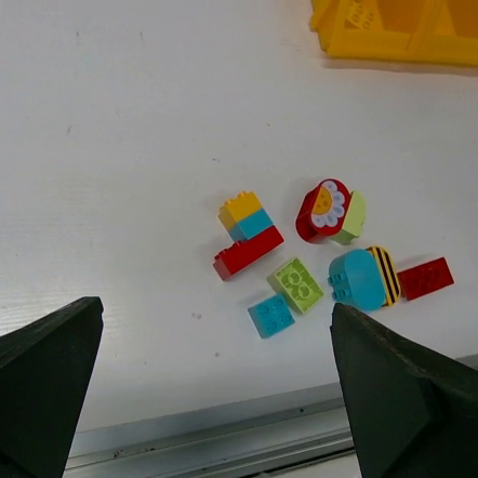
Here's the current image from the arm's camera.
**Hauling the red brick at pixel (425, 278) over to the green square at pixel (297, 284), which side of the red brick at pixel (425, 278) is the leading side, right or left?
A: left B: right**
A

**Should someone who says the small blue square at pixel (270, 316) appears left of the gripper in the wrist camera view be corrected?
A: yes B: no**
A

**In the image, which direction should the green square at pixel (297, 284) be nudged to increase its distance from the red brick at pixel (425, 278), right or left?
A: left B: right**
A

